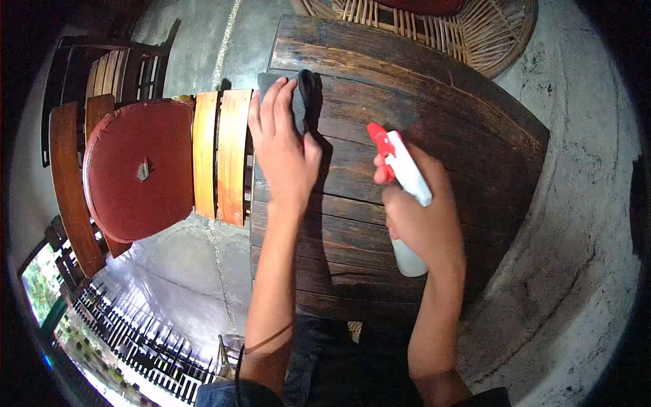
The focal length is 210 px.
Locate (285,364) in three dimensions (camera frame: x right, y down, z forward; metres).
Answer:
(-0.086, 0.312, 0.318)

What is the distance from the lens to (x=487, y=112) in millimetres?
252

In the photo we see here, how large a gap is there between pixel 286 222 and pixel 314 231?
0.093 meters

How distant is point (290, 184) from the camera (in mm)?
260

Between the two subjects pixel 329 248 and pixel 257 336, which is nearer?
pixel 257 336

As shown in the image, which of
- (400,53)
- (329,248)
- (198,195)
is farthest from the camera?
(198,195)

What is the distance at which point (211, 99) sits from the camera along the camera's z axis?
0.499 meters

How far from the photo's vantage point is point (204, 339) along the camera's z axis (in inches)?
72.79

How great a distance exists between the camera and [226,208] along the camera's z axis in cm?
64.0

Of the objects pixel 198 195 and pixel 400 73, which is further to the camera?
pixel 198 195

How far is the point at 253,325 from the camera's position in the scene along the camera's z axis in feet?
0.792

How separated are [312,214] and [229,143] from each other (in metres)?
0.402

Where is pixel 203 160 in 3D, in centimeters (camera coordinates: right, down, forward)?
(-41.2, -15.2, 58.1)

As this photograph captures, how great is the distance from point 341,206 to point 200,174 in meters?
0.538

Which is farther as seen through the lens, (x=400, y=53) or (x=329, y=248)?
(x=329, y=248)

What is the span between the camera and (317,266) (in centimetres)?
38.8

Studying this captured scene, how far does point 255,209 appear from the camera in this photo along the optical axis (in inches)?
13.33

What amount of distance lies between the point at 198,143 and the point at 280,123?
511 millimetres

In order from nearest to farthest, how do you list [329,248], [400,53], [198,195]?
[400,53], [329,248], [198,195]

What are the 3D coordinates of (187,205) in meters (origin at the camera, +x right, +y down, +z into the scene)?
(-0.491, -0.003, 0.601)

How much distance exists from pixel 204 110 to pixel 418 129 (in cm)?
60.7

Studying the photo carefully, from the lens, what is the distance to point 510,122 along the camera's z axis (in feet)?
0.830

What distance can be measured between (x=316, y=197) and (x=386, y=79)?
21.3cm
